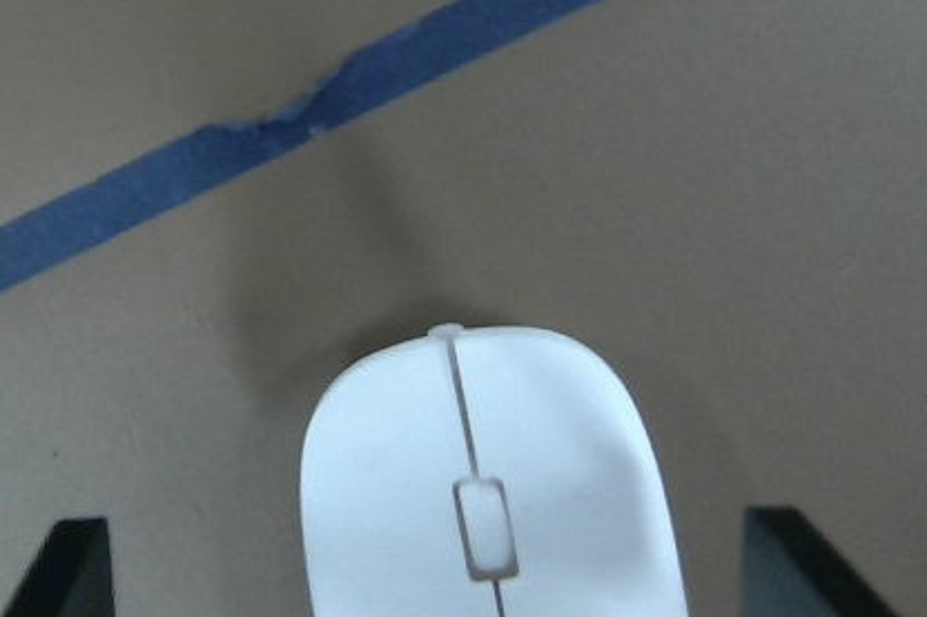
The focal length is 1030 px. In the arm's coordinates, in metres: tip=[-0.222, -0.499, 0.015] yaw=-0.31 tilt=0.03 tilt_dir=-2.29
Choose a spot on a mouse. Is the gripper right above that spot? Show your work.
Mouse: at (498, 540)
Spot straight below the gripper: (422, 542)
Offset right in the image ~ 0.011 m
Offset up in the image ~ 0.001 m
Image right, in the arm's axes = (cos(yaw), sin(yaw)) = (cos(-0.31), sin(-0.31)) = (0.952, -0.305)
Image up, in the arm's axes = (-sin(yaw), cos(yaw)) = (0.305, 0.952)
Move = offset right * image right + offset up * image up = 0.011 * (0.952, -0.305) + 0.001 * (0.305, 0.952) = (0.011, -0.002) m
New position = tip + move = (-0.222, -0.499) + (0.011, -0.002) = (-0.211, -0.501) m
Length of the move = sqrt(0.011**2 + (-0.002)**2) = 0.011 m
Lined up (within 0.02 m)? 0.011 < 0.02, so yes
